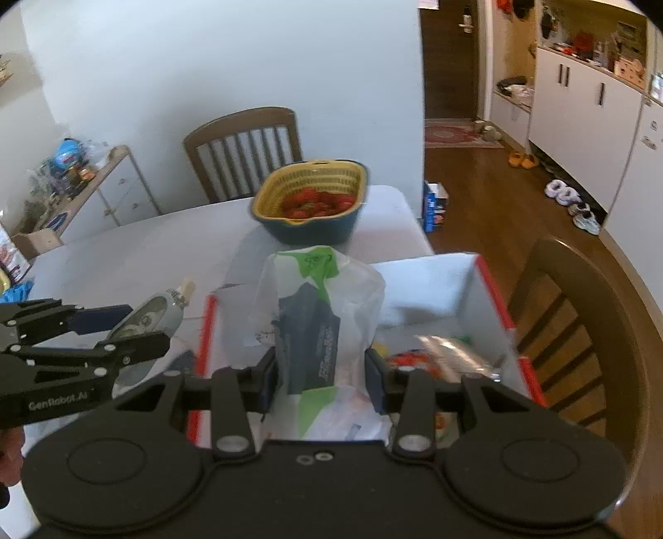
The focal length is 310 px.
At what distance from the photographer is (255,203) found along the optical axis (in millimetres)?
466

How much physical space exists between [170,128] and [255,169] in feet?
1.411

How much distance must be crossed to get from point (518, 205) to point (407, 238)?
1.676 meters

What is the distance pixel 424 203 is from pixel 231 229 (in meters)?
1.201

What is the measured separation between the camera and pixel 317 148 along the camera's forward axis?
122.9 cm

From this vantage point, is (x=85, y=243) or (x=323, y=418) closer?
(x=323, y=418)

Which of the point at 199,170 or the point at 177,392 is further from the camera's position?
the point at 199,170

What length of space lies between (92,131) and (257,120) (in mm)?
831

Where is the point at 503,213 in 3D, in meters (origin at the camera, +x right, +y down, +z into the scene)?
(1.091, -0.427, 1.624)

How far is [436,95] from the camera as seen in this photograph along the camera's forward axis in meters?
2.370

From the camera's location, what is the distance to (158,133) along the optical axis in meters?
1.082

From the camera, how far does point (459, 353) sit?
0.838 feet

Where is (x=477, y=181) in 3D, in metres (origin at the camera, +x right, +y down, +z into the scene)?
(1.057, -0.706, 1.870)

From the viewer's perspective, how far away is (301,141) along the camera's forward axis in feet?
3.933

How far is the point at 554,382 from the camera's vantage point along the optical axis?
1.395ft

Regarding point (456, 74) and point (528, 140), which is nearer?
point (528, 140)

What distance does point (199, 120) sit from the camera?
3.525ft

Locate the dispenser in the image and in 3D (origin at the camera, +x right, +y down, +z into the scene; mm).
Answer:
(153, 313), at (-123, 22, 197)
